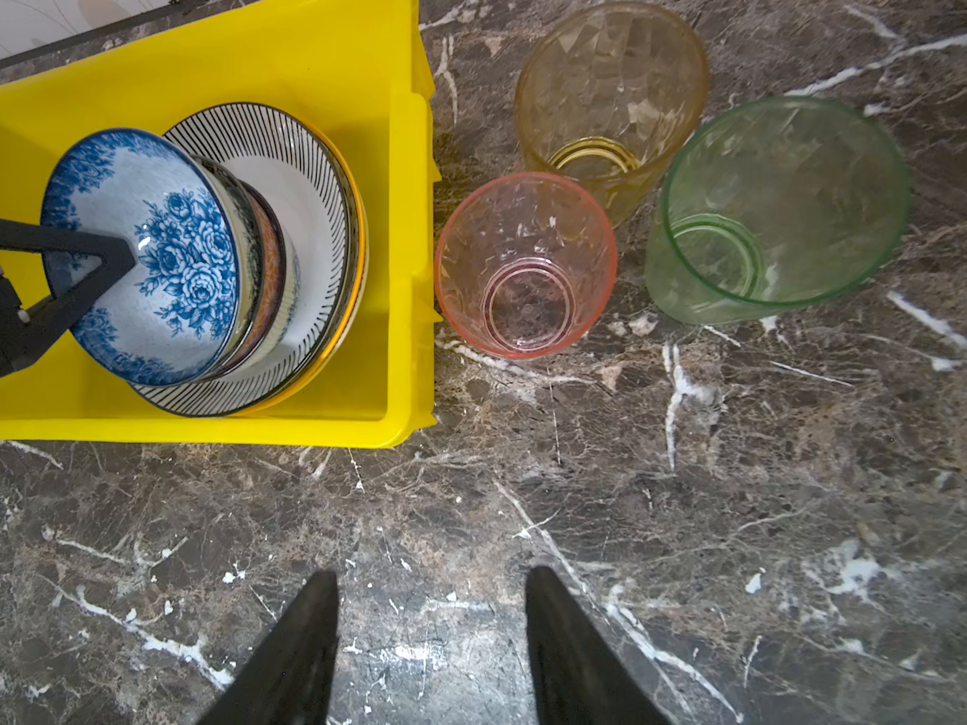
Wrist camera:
When the gripper slides sideways to push the green cup, which side of the gripper trails, right or left, from the camera's view?
left
Which side of the yellow plastic bin at (321, 58) do I nudge, right or left, so it ends up closer to the middle of the image?
left
In a left-right mirrored copy of this photo, which side shows the yellow plastic bin at (321, 58), left or right?
right
